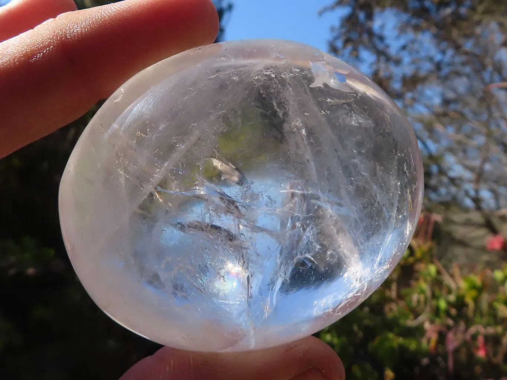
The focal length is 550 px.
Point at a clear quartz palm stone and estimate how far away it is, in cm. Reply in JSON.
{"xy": [239, 197], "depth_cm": 9.5}
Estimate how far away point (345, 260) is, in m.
0.099
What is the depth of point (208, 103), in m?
0.098
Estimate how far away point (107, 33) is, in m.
0.120
